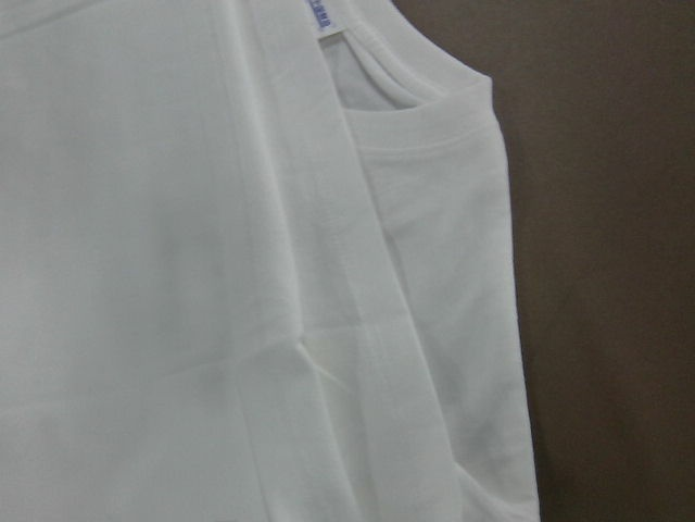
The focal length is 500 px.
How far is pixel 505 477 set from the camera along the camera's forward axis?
0.672 feet

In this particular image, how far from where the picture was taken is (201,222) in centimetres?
25.6

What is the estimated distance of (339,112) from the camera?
0.256m

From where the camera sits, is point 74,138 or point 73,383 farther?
point 74,138

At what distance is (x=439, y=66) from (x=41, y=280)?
235 millimetres

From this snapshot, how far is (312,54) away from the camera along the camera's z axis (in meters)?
0.266

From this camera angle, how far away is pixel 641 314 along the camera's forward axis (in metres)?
0.212

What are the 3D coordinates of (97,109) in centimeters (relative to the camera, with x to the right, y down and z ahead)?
(-14.2, -8.4, 28.2)

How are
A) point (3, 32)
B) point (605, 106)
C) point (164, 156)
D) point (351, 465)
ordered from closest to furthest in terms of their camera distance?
point (351, 465), point (605, 106), point (164, 156), point (3, 32)

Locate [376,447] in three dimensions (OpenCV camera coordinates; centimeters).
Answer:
(1.2, 8.0, 21.3)

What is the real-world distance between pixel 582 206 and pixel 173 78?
223 mm

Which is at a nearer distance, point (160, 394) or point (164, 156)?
point (160, 394)

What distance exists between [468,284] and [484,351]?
30 mm

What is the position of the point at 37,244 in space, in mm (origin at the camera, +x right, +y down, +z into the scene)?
(-168, -8, 271)

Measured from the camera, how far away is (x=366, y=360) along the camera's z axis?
223 mm

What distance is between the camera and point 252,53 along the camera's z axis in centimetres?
27.2

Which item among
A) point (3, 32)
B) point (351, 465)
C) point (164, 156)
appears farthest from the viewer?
point (3, 32)

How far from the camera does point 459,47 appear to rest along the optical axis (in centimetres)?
25.6

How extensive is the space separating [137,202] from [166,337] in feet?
0.245

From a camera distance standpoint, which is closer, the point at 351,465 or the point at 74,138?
the point at 351,465

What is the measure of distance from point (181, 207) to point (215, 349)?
77mm

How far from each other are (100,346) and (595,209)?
244 millimetres

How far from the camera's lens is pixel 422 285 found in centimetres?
22.9
